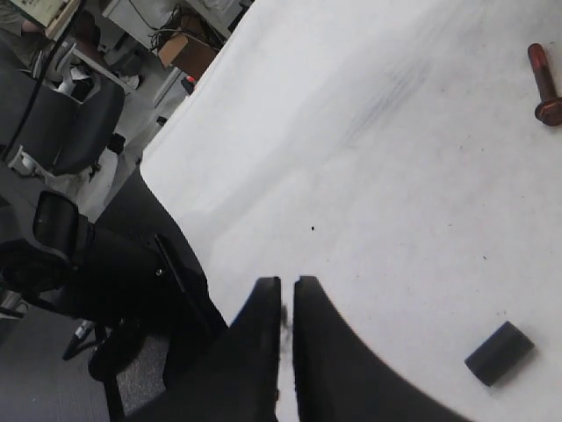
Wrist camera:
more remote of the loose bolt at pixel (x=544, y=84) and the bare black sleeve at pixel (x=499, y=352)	The loose bolt.
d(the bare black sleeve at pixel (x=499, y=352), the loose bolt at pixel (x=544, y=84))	6.9 in.
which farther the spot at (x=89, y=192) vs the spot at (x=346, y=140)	The spot at (x=89, y=192).
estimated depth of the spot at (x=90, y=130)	92.5 in.
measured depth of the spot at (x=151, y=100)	119.0 in.
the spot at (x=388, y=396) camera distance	2.6 in.
